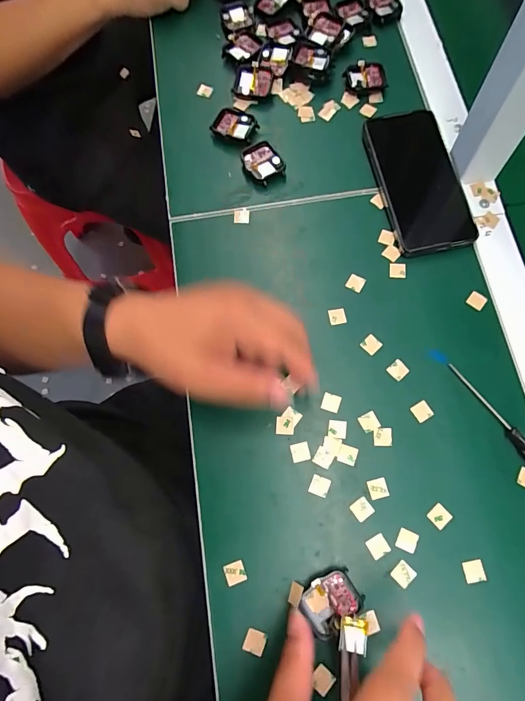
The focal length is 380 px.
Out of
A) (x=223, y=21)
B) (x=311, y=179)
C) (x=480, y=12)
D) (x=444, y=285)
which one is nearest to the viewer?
(x=444, y=285)

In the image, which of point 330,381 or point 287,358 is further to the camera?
point 330,381

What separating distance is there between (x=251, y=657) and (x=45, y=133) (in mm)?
847

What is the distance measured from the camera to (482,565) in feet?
0.91

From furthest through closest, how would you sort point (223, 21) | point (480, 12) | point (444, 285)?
point (480, 12)
point (223, 21)
point (444, 285)

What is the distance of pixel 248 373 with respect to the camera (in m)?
0.27

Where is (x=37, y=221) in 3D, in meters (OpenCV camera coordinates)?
(-0.490, -0.276, 0.908)

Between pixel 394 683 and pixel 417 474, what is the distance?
0.492 feet

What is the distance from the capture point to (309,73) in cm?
45.7

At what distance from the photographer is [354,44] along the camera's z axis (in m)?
0.47

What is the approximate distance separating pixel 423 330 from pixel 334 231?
14.0 cm

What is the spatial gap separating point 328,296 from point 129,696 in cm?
34.3

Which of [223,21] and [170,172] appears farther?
[223,21]

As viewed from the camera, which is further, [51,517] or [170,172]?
[170,172]

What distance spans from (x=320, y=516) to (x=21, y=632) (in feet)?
0.67

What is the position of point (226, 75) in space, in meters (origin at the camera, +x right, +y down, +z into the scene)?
(-0.037, -0.314, 0.477)

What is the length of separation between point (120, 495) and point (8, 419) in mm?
91

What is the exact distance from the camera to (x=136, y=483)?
0.973 feet

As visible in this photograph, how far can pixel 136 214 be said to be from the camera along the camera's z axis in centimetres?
80.4

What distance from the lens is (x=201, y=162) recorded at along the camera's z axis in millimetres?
433

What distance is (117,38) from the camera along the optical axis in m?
0.73

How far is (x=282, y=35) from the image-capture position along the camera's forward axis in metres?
0.49

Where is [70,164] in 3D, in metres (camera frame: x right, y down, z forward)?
(-0.348, -0.336, 0.764)
